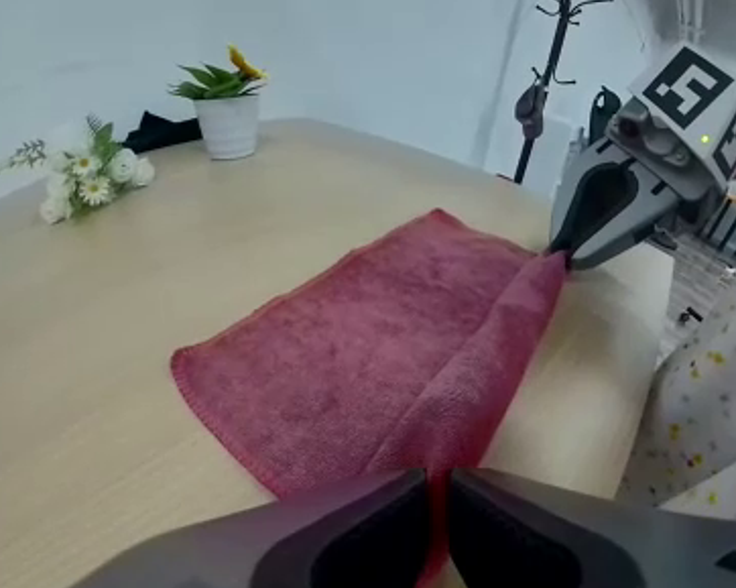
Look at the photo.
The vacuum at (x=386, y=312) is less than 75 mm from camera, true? vacuum not found
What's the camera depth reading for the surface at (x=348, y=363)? 162 mm
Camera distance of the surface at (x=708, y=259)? 2214 mm
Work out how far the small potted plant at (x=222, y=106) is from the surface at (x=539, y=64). 1887 mm
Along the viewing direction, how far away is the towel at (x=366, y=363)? 162 mm
